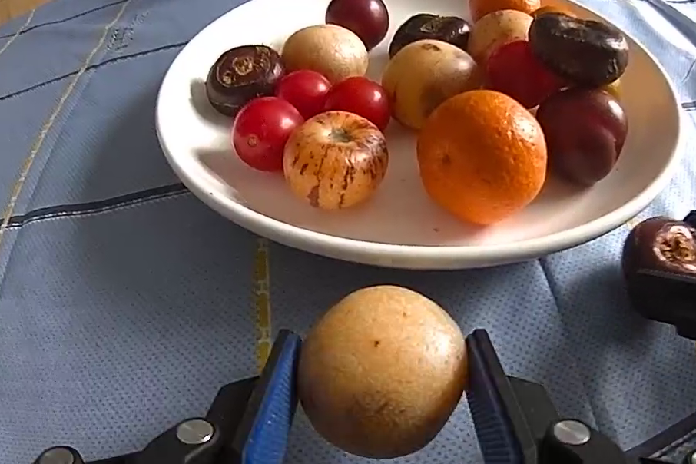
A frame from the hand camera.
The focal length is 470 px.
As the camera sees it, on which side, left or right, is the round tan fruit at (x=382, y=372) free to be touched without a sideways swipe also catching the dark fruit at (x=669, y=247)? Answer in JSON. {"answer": "left"}
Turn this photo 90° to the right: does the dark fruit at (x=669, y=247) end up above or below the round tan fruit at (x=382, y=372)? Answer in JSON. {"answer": "below"}
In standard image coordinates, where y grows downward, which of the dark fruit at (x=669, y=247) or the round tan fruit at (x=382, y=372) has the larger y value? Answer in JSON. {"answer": "the round tan fruit"}
